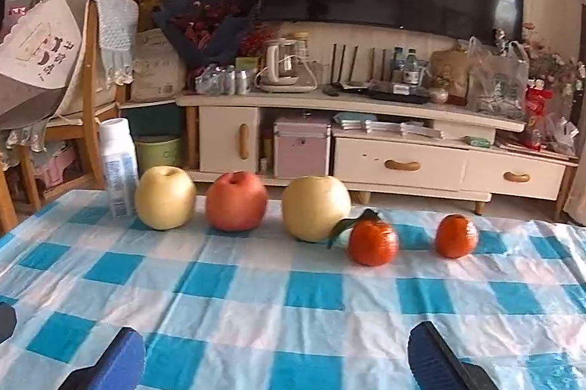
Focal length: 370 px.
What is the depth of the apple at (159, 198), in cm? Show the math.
Actual size ≈ 7.6 cm
Endpoints: (134, 198), (195, 198)
Size in pixels = 195 - 134 = 61 px
Depth = focal length * actual size / size in pixels = 370 * 7.6 / 61 = 46.1 cm
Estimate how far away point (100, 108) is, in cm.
141.7
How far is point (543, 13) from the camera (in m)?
1.169
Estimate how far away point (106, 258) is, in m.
0.396
